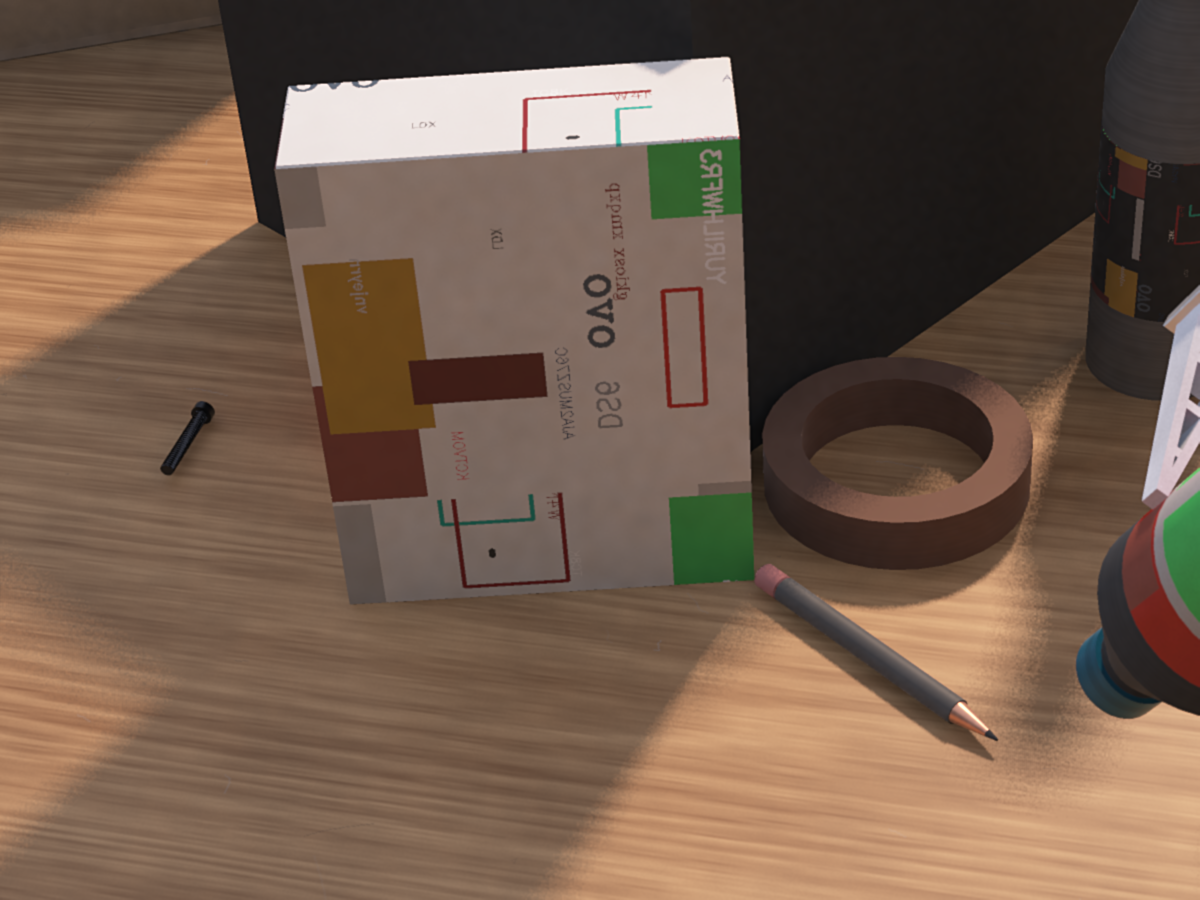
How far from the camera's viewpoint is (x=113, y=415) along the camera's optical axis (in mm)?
1050

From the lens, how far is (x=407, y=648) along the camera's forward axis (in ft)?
3.020

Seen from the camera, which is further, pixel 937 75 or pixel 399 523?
pixel 937 75

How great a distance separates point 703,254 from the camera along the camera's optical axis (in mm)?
844

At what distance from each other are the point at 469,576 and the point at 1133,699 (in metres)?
0.280

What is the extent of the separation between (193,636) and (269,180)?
284 mm

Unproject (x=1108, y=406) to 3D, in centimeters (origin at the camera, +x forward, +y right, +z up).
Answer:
(100.9, 21.2, 1.8)

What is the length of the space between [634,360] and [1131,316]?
0.237m

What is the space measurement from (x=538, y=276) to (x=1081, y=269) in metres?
0.339

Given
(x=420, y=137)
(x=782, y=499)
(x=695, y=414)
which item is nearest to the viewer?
(x=420, y=137)

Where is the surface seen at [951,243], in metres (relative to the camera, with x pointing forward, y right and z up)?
(1.045, 0.152, 0.089)

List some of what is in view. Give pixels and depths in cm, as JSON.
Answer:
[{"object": "bolt", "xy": [188, 435], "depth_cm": 102.4}, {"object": "pen", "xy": [870, 650], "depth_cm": 89.0}]

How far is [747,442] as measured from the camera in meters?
0.895

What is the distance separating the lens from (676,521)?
0.918 meters

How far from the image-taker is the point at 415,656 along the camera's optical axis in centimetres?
91.7

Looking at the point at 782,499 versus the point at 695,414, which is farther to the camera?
the point at 782,499

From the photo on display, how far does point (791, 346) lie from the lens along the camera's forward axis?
0.990 metres

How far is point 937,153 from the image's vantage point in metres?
1.009
